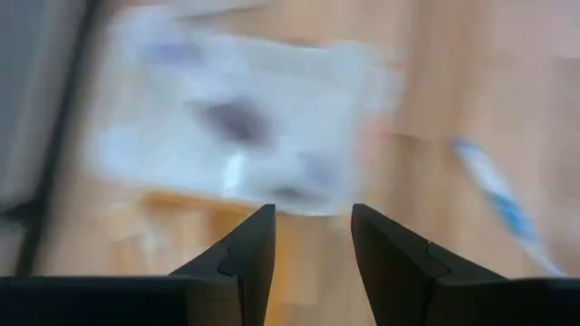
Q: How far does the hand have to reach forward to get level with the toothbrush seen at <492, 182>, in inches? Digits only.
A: 6.9
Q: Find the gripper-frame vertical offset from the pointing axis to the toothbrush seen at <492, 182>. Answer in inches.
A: 2.4 down
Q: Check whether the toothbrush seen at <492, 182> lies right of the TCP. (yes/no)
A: Yes.
